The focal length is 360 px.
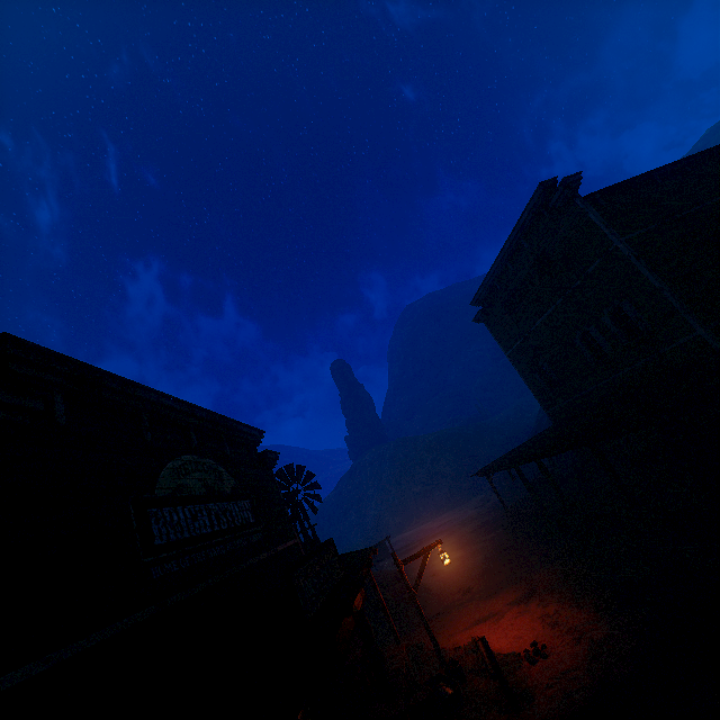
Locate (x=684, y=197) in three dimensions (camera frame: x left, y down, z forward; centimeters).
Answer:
(-1262, -632, 1400)

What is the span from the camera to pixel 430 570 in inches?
869

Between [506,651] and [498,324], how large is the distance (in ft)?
53.0

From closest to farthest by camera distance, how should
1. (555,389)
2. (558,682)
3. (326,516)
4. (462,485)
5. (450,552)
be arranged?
1. (558,682)
2. (555,389)
3. (450,552)
4. (462,485)
5. (326,516)

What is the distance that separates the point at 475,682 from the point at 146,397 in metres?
10.7

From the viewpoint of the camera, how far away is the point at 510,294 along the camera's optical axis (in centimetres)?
1962

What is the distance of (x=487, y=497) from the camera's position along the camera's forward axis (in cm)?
3834

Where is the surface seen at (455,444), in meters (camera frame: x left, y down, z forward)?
(-14.73, 13.16, 55.78)

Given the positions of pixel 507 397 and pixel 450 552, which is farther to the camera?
pixel 507 397

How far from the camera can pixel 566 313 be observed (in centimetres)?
1656

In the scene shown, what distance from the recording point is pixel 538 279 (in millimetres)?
17328

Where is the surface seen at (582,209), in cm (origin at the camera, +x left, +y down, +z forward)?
(-855, -578, 1386)

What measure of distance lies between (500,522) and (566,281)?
1746cm

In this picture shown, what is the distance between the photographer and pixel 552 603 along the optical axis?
36.2 feet

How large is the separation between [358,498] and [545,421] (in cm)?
4169

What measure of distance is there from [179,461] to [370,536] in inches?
2129

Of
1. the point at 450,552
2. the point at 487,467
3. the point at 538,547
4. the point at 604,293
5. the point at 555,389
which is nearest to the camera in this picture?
the point at 604,293

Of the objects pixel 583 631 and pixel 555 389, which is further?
pixel 555 389

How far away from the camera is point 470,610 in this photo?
13602mm

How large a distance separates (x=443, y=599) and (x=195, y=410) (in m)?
14.3

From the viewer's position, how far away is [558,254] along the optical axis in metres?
15.7

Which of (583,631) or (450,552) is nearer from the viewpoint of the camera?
(583,631)

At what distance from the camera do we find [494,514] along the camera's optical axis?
28.7 m
